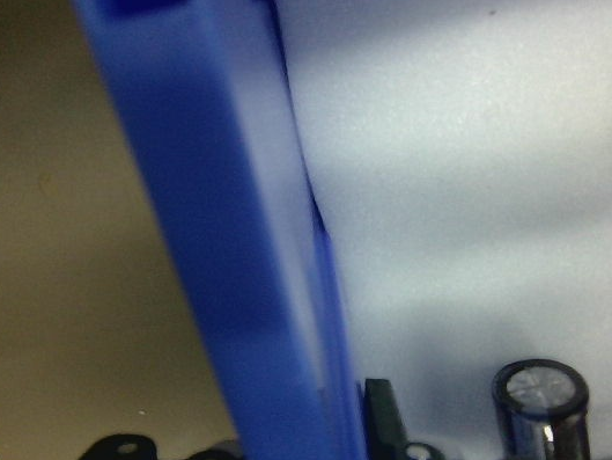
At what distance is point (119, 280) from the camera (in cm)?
24.9

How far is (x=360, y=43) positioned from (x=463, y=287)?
9.0 cm

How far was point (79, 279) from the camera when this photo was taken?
0.813 ft

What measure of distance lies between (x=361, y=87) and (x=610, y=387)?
0.199m

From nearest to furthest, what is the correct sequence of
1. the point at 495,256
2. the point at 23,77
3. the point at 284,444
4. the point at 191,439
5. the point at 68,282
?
1. the point at 284,444
2. the point at 495,256
3. the point at 23,77
4. the point at 68,282
5. the point at 191,439

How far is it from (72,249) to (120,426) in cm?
10.2

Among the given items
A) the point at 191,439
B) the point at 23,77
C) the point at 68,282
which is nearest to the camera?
the point at 23,77

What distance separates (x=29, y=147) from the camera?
0.225m

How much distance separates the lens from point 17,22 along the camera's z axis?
0.682ft

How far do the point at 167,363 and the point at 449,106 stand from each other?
0.608 ft

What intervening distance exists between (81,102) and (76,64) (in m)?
0.015

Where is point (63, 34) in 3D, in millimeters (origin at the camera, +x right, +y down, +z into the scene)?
(-95, -76, 210)

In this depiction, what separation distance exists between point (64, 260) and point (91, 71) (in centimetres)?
8.6

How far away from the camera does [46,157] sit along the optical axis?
22.7cm

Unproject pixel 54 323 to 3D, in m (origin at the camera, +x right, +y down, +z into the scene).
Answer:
(-0.121, 0.045, 0.256)

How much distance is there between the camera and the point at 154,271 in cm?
24.8

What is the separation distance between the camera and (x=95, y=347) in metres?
0.261

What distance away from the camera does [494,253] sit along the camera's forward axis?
183mm

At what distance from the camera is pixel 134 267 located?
24.7 cm

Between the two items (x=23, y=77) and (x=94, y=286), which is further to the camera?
(x=94, y=286)

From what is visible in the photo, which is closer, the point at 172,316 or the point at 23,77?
the point at 23,77

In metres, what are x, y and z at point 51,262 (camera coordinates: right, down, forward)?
(-0.117, 0.015, 0.244)
